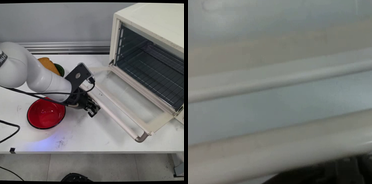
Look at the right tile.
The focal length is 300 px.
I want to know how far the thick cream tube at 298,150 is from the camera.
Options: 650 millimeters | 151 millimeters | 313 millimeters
151 millimeters

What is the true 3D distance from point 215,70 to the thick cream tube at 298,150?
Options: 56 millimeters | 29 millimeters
56 millimeters

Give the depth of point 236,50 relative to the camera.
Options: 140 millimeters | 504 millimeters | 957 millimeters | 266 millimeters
140 millimeters

